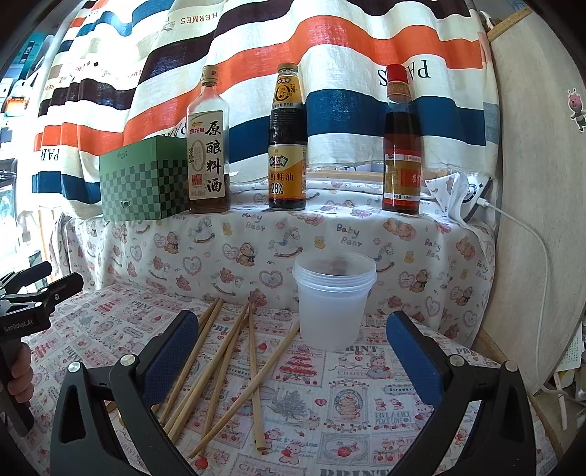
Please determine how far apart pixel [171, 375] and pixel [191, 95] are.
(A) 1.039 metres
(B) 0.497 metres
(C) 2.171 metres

B

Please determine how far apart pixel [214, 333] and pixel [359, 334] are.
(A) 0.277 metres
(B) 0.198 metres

B

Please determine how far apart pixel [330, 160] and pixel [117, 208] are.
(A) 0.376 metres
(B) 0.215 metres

A

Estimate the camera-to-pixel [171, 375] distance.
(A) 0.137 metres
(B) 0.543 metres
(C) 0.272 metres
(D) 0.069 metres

D

